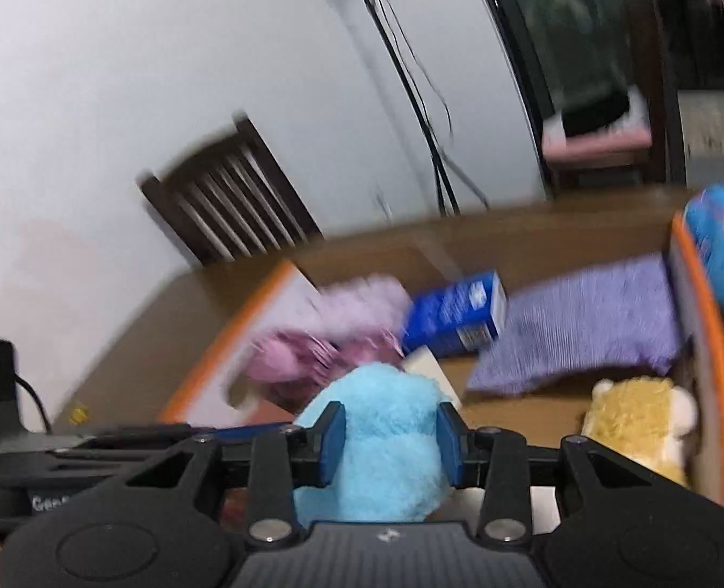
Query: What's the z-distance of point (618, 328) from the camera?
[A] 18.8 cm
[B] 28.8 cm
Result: [A]
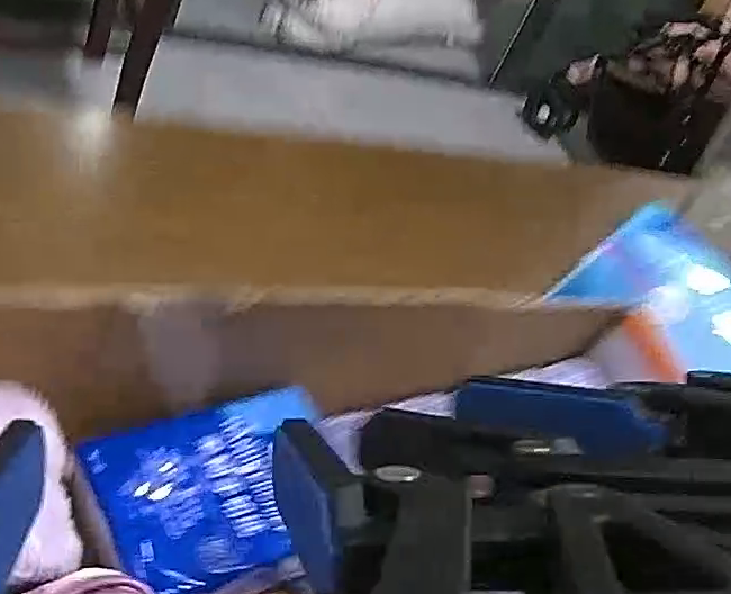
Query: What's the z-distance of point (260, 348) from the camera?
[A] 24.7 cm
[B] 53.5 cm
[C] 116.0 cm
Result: [A]
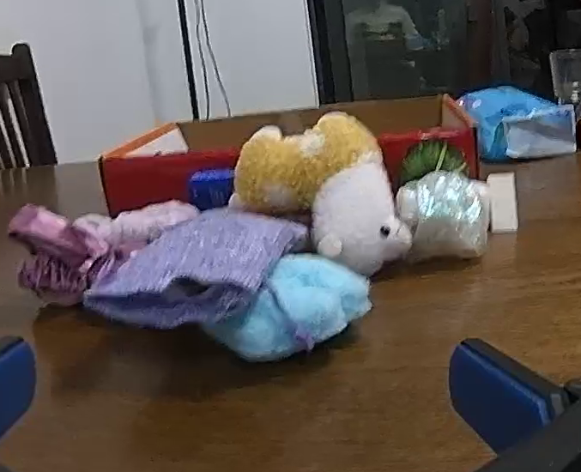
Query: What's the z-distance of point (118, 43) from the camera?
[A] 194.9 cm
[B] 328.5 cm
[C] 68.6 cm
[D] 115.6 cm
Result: [A]
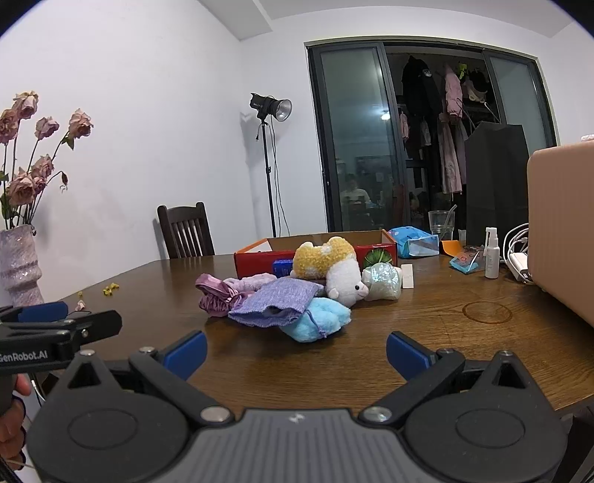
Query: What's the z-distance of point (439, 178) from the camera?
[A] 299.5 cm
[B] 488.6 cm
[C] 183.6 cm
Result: [A]
